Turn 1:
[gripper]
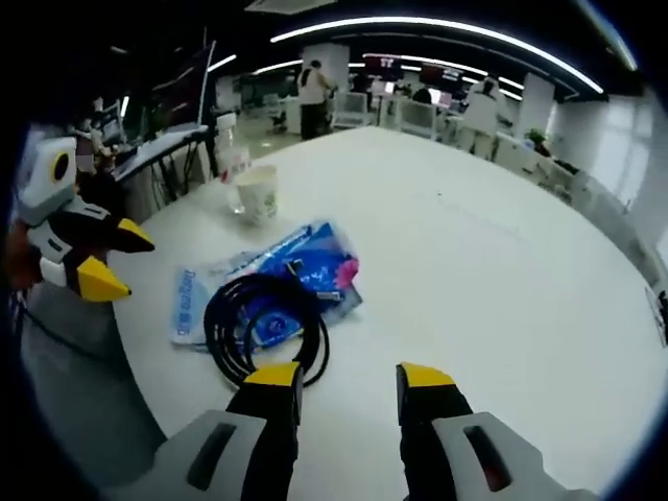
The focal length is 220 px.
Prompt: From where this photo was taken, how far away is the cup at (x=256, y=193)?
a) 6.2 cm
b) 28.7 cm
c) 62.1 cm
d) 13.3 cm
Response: b

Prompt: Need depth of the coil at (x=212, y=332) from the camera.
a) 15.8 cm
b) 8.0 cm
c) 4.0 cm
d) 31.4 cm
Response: a

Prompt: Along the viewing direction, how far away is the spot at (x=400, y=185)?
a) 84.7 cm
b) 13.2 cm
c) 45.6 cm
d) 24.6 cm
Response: c

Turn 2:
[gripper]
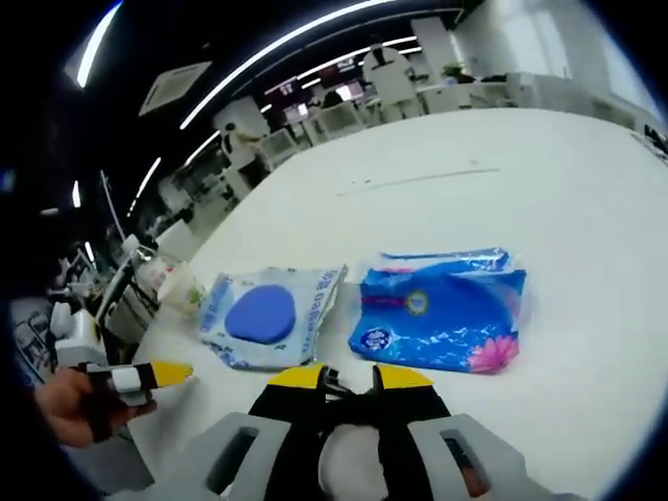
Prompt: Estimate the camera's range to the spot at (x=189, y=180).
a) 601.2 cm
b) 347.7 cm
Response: b

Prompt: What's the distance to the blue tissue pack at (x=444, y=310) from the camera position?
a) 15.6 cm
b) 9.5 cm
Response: a

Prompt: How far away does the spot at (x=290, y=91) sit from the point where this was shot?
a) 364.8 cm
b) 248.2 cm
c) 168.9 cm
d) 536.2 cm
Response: b

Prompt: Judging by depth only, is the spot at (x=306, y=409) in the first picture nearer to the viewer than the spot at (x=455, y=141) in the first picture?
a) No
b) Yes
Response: b

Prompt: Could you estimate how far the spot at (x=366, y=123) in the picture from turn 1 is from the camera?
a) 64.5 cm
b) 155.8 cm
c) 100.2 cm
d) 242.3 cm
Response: d

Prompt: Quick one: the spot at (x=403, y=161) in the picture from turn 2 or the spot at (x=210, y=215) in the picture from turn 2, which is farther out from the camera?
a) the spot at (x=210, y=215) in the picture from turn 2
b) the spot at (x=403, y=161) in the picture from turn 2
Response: a

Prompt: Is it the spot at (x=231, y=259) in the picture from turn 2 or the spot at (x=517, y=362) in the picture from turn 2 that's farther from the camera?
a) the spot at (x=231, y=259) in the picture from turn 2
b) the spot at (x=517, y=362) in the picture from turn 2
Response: a

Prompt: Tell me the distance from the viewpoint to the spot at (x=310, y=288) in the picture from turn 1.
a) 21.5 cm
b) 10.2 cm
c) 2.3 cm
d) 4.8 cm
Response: a

